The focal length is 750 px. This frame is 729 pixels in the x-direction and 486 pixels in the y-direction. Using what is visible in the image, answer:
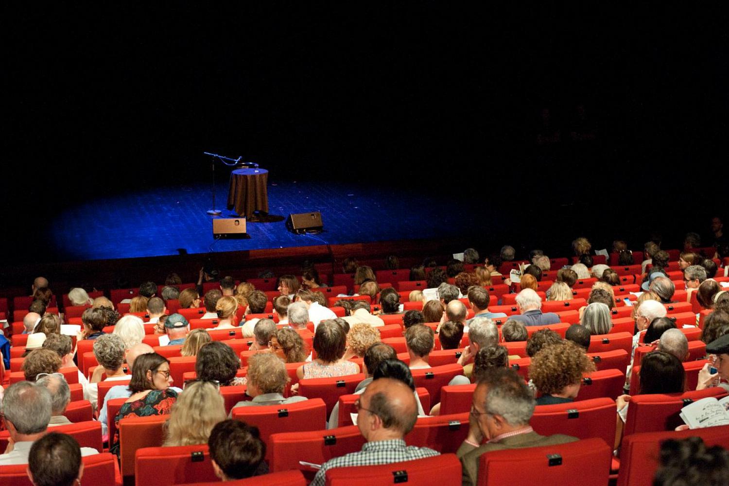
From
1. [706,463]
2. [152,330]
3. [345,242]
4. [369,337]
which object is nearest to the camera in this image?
[706,463]

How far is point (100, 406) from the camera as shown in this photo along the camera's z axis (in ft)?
16.9

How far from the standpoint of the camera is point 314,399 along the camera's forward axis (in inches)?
164

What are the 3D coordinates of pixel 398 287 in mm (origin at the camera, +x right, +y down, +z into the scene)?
(479, 631, 10703)

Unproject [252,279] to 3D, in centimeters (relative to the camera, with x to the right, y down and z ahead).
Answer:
(-172, 56, 1163)

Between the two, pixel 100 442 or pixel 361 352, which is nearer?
pixel 100 442

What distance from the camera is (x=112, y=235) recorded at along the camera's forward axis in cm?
1411

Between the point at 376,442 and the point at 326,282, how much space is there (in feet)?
26.4

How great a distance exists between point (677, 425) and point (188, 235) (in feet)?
36.7

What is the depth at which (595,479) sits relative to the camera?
323 centimetres

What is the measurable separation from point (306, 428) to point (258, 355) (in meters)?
0.58

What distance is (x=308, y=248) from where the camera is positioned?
13.3 metres

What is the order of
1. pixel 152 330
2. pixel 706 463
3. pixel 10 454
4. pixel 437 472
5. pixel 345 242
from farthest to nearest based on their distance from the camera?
pixel 345 242, pixel 152 330, pixel 10 454, pixel 437 472, pixel 706 463

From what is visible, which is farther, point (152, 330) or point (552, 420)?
point (152, 330)

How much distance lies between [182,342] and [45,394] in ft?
10.1

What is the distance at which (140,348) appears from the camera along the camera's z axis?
5.63 meters

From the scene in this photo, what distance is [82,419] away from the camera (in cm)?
455

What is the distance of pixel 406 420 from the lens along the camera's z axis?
10.6 ft

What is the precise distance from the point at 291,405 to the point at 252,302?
413 cm

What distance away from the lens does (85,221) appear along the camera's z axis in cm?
1520

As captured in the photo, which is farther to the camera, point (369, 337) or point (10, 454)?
point (369, 337)

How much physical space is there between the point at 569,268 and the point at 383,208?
7301mm

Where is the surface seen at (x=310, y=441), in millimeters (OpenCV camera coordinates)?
(-255, 932, 3541)
